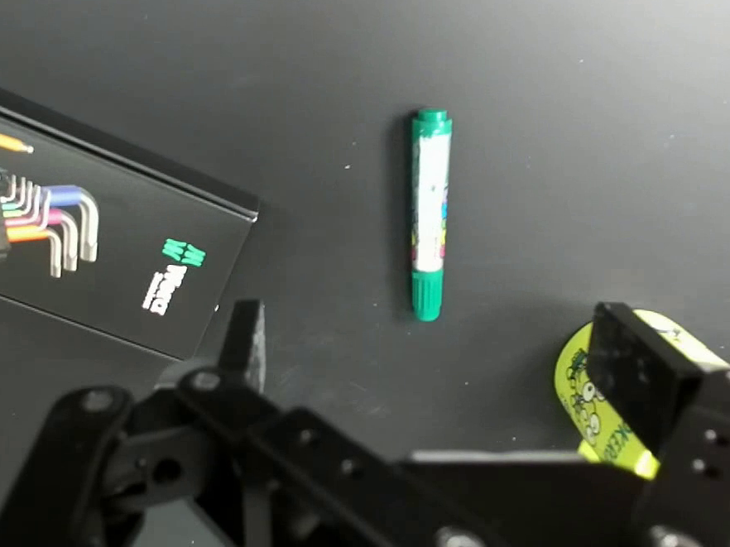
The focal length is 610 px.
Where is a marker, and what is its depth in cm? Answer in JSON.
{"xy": [432, 123], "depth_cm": 30.3}
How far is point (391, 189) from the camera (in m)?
0.333
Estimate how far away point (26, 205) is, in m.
0.293
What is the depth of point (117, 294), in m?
0.313
